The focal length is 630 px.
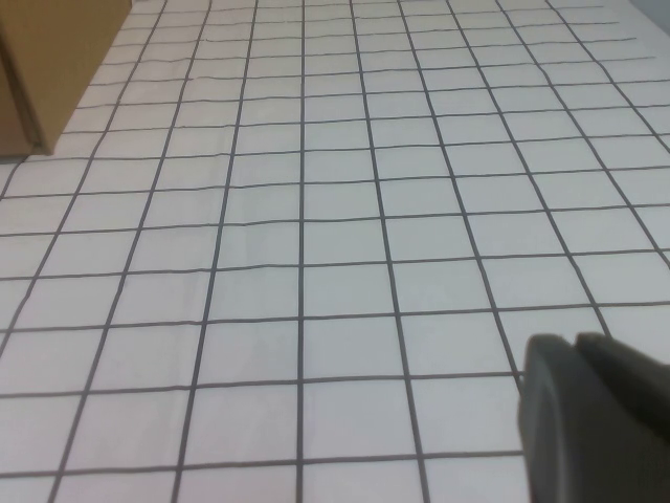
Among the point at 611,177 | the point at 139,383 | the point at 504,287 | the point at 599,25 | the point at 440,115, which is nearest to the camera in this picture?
the point at 139,383

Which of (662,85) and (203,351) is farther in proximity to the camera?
(662,85)

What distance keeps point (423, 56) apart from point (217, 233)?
0.282 meters

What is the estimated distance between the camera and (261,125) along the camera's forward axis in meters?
0.466

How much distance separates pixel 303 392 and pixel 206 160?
207 mm

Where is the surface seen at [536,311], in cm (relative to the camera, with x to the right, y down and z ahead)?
(10.5, 2.6, 31.8)

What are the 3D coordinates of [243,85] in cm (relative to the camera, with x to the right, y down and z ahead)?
(-6.7, -14.1, 51.5)

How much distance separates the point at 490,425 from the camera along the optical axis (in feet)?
0.877

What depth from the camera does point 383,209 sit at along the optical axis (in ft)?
1.265

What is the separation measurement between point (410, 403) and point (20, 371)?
0.181 meters

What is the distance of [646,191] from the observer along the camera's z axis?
0.396 m

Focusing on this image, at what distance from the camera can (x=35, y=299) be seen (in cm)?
33.4

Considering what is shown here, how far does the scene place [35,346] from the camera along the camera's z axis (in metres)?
0.309

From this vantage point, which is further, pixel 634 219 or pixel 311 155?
pixel 311 155

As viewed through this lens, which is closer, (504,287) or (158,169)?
(504,287)

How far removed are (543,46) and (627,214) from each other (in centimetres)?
24.3

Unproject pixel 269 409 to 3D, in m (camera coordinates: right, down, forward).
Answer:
(-0.025, 0.066, 0.277)

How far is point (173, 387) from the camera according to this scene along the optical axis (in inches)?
11.31

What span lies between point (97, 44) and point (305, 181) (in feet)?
0.883

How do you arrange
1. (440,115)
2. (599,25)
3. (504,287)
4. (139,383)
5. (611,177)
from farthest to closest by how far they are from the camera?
(599,25) > (440,115) > (611,177) > (504,287) > (139,383)

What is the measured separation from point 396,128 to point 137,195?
187mm

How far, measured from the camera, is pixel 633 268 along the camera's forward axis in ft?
1.118

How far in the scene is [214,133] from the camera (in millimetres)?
458
